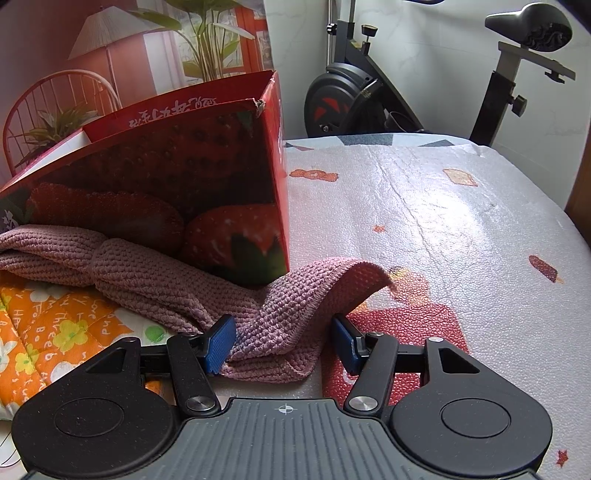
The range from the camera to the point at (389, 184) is 28.9 centimeters.
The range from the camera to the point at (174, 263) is 15.9 centimeters.
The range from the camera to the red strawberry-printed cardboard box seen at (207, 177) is 14.2 centimeters.
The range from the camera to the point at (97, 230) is 16.6 centimeters.
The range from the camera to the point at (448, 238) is 21.2 centimeters.
